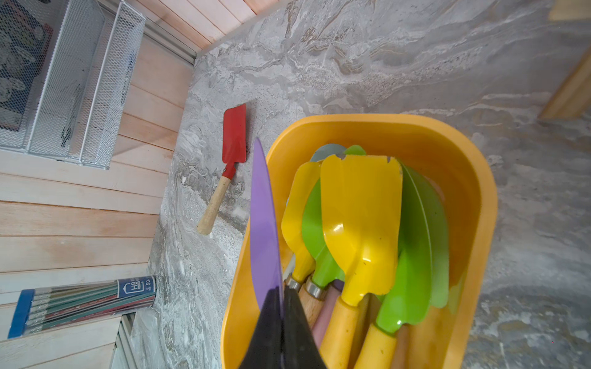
### Distance of the purple blade at (265, 224) from the lens?
Approximately 4.0 in.

### Tell me the distance between the camera and the red shovel at (235, 137).
13.7 in.

### Say the depth of the spot at pixel (227, 152).
Estimated at 14.1 in.

### Which one is more distant from the lens: the spot at pixel (115, 59) or the spot at pixel (395, 71)?
The spot at pixel (115, 59) lies farther out.

### If you measured from the camera, how much farther would the spot at pixel (54, 208) be than the spot at pixel (305, 46)?
About 7.0 in further away.

### How far is the spot at pixel (145, 80) from me, looking through this camera?
I'd say 22.0 in.

### From the camera, how far is the spot at pixel (450, 346)?
The camera is 3.8 in from the spot at pixel (450, 346).

